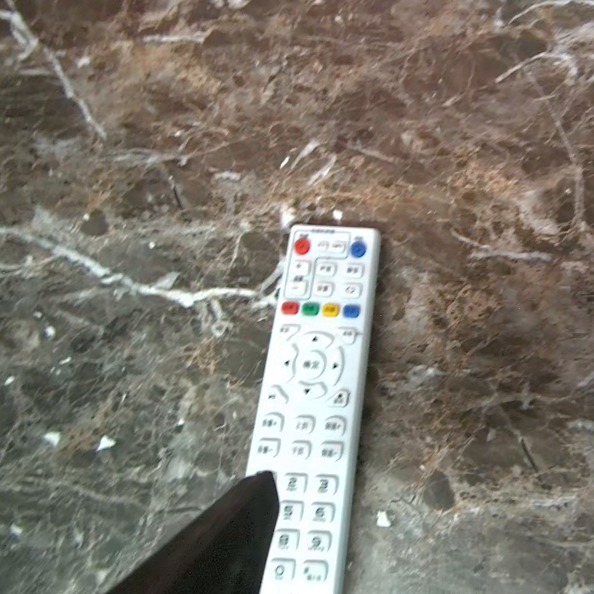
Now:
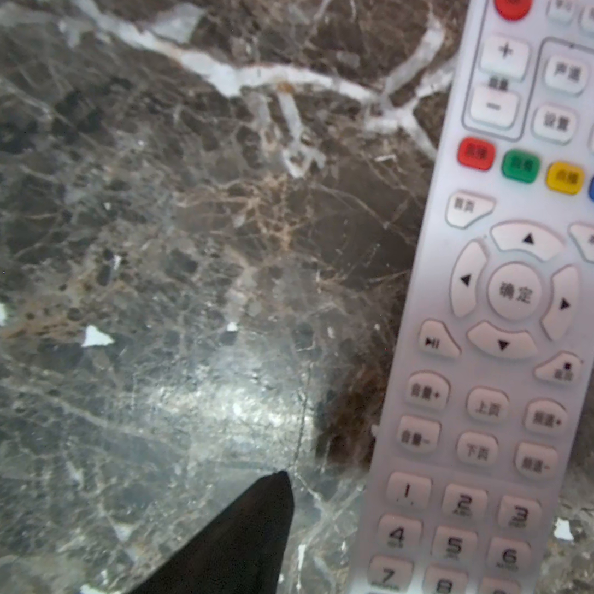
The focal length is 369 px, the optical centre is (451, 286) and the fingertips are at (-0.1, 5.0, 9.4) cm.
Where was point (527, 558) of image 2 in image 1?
[329, 513]
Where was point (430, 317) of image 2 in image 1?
[272, 384]
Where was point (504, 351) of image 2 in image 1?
[307, 394]
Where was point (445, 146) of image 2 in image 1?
[277, 307]
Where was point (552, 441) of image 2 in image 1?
[338, 437]
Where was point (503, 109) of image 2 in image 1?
[299, 288]
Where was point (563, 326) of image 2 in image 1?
[336, 376]
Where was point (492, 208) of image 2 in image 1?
[298, 329]
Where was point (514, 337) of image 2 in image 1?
[312, 386]
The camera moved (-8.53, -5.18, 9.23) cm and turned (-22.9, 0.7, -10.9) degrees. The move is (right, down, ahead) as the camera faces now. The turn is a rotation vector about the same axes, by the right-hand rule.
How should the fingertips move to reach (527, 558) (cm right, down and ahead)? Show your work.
In image 1: (329, 513)
Lens distortion: small
Corrected for the turn = (329, 513) rotated by (22.9, -0.7, 10.9) degrees = (317, 321)
Disparity in y = 321 - 558 = -237 px
Pixels from centre = 321 - 286 = 35 px
Depth = (focal length · move down - pixels from centre · move ahead) / disparity = (369 · (-5.18) - 35 · 9.23) / (-237) = (-1911.42 - 323.05) / (-237) = -2234.47 / (-237) = 9.4 cm
Right of the camera ≈ 1.9 cm
Down from the camera ≈ 6.5 cm
Offset = (right, down, depth) - fingertips = (1.9, 6.5, 9.4) - (-0.1, 5.0, 9.4) = (2.0, 1.5, 0.0) cm
Would closing now pinch that exact spot? maybe
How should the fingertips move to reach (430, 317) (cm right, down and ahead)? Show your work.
In image 1: (272, 384)
Lens distortion: small
Corrected for the turn = (272, 384) rotated by (22.9, -0.7, 10.9) degrees = (266, 199)
Disparity in x = 266 - 430 = -164 px
Pixels from centre = 266 - 451 = -185 px
Depth = (focal length · move right - pixels from centre · move ahead) / disparity = (369 · (-8.53) - (-185) · 9.23) / (-164) = (-3147.57 - (-1707.55)) / (-164) = -1440.02 / (-164) = 8.8 cm
Right of the camera = (x - centre x) · depth / focal length = (430 - 451) · 8.8 / 369 = -0.5 cm
Down from the camera = (y - centre y) · depth / focal length = (317 - 286) · 8.8 / 369 = 0.7 cm
Offset = (right, down, depth) - fingertips = (-0.5, 0.7, 8.8) - (-0.1, 5.0, 9.4) = (-0.4, -4.3, -0.6) cm
Would closing now pinch that exact spot? no
